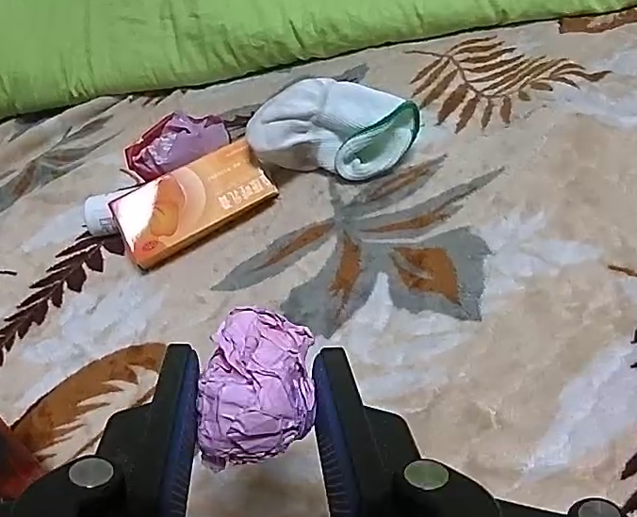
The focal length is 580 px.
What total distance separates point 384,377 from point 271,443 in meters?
0.134

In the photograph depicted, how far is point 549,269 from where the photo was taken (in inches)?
10.24

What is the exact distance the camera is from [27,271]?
1.271ft

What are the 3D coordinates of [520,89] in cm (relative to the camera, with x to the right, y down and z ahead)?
(14.4, -11.4, 37.6)

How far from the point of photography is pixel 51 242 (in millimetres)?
406

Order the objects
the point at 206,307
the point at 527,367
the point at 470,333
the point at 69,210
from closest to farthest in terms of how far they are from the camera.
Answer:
the point at 527,367 → the point at 470,333 → the point at 206,307 → the point at 69,210

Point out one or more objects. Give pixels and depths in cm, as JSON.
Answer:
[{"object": "crumpled lilac paper ball", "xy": [257, 399], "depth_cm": 11.7}]

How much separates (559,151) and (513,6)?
210 millimetres

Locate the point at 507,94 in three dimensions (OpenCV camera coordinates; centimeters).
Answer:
(13.5, -11.2, 38.1)

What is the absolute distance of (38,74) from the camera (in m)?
0.591

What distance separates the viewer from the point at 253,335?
0.418 ft

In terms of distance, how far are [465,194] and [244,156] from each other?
0.142 m

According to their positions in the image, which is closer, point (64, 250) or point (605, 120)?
point (605, 120)

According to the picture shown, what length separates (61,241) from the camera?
1.336 feet

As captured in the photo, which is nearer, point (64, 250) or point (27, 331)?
point (27, 331)

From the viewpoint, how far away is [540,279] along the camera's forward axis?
258 mm

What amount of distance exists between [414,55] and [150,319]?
314 mm

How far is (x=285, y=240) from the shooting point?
0.340m
